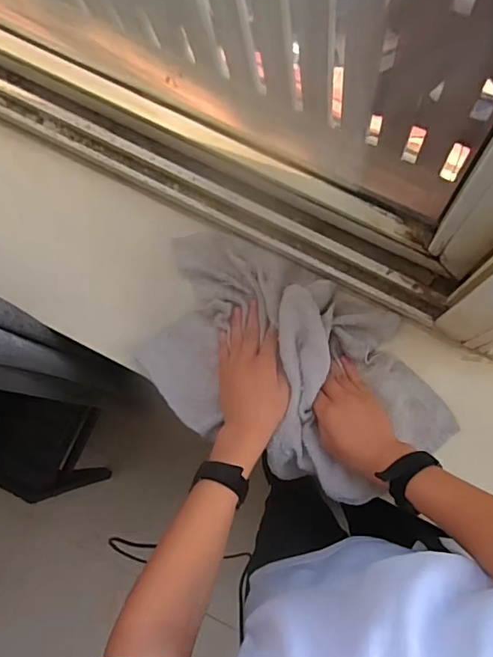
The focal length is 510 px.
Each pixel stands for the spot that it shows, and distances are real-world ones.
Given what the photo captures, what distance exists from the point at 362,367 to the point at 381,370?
25 mm

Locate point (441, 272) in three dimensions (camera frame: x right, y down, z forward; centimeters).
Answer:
(24.1, -6.2, 62.9)

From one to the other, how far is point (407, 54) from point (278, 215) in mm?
1172

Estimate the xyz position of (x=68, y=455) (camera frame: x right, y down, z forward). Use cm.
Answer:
(-47.1, 35.4, 138.3)

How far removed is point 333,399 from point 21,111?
22.02 inches

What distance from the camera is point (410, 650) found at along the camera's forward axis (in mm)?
268

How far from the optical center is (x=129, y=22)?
7.021 ft

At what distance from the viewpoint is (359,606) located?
34.2 cm

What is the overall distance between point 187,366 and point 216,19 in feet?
5.715

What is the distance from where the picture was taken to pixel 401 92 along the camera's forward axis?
1674 millimetres

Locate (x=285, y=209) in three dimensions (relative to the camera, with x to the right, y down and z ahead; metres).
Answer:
(0.054, -0.141, 0.680)

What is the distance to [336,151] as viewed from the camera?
218.5 cm

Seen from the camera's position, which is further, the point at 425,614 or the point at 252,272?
the point at 252,272

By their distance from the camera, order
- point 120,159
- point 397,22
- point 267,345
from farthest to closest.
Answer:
point 397,22 → point 120,159 → point 267,345

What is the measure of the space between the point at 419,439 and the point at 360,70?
1.610 meters

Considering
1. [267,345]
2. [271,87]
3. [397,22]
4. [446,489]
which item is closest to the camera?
[446,489]

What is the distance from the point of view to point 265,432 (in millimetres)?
596

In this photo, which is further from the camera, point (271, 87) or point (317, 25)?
point (271, 87)

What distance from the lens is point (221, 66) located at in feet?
7.354

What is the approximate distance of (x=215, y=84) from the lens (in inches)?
92.42

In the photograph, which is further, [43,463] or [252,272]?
[43,463]

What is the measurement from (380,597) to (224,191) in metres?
0.517

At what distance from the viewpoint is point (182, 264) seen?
2.294ft
